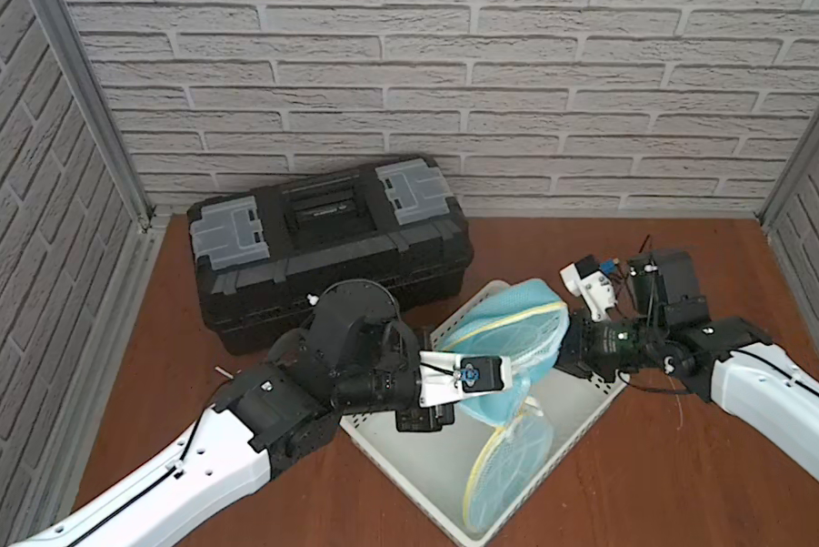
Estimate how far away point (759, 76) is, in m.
1.047
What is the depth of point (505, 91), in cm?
107.0
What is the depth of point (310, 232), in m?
0.976
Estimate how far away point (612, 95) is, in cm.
107.7
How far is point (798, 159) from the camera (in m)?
1.140
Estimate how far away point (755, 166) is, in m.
1.180
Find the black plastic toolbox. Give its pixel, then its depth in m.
(260, 263), 0.930 m
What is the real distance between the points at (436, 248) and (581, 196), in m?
0.398
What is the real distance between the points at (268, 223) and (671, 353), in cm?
59.7
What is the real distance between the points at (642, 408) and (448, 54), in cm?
61.3
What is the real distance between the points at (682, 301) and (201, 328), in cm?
64.8
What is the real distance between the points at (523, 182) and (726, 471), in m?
0.596
